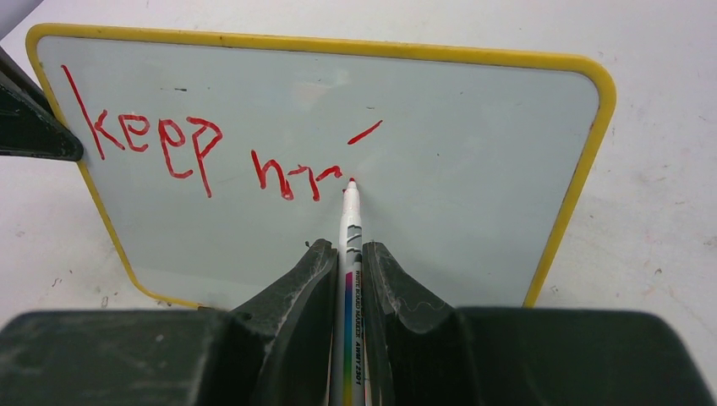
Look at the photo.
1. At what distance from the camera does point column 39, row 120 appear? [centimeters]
Around 21.7 centimeters.
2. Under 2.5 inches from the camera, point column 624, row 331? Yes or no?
Yes
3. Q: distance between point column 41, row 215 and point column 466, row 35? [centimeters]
Close to 53.1 centimeters.
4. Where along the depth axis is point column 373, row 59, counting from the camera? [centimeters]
The depth is 16.9 centimeters.
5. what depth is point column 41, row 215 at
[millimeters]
Close to 394 millimeters.
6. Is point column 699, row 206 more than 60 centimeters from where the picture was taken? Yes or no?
No
